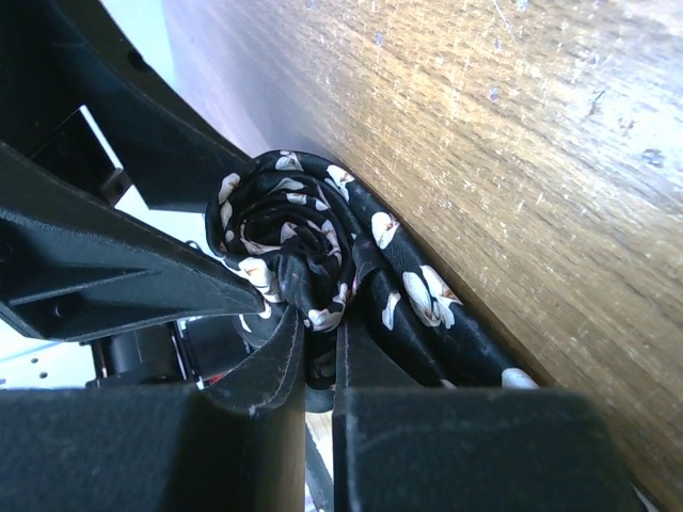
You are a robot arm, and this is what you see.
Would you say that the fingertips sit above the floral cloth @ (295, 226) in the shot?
no
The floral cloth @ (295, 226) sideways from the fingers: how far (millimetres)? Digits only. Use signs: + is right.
-11
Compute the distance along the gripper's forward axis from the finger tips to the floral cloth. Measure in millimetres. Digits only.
21
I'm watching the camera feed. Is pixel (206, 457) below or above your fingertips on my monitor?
below
